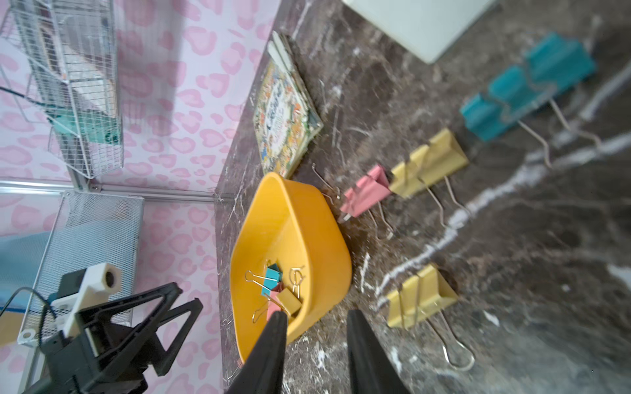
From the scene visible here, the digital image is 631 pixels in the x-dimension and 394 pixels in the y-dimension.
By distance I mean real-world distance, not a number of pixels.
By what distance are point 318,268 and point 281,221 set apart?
16.3cm

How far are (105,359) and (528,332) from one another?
0.312 metres

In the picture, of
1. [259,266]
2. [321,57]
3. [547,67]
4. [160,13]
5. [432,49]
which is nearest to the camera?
[547,67]

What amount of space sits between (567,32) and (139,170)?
0.939m

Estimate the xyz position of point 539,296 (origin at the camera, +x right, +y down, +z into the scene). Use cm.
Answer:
(12.2, 5.0, 11.9)

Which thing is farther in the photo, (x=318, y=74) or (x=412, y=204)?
(x=318, y=74)

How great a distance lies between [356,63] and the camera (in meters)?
0.245

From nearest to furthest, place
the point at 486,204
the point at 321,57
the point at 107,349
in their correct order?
1. the point at 486,204
2. the point at 107,349
3. the point at 321,57

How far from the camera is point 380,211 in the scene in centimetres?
20.9

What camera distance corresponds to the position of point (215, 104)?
609mm

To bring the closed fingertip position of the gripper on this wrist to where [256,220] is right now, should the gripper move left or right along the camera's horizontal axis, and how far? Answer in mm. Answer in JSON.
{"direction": "left", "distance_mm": 85}

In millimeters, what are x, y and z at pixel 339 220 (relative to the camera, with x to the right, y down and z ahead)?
(30, 24, 254)

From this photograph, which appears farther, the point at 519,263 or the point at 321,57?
the point at 321,57

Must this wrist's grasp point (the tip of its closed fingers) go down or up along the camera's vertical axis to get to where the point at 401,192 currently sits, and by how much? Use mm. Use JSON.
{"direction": "up", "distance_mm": 55}

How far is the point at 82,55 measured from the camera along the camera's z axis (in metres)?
0.344

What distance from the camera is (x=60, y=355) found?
0.618ft

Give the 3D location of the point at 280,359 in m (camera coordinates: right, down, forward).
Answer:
(-0.011, 0.054, 0.078)

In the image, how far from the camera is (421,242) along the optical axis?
17.5 centimetres

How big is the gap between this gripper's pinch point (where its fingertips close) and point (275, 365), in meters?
0.028

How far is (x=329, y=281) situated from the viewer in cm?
20.2

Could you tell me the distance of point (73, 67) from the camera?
353 mm

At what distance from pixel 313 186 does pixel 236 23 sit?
422 mm

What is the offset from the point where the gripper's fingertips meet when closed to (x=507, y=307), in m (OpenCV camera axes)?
(0.114, 0.009, 0.035)

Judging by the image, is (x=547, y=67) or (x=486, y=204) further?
(x=486, y=204)

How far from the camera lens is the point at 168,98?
1.860ft

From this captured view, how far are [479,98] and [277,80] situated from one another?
343 mm

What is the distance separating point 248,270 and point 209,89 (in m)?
0.450
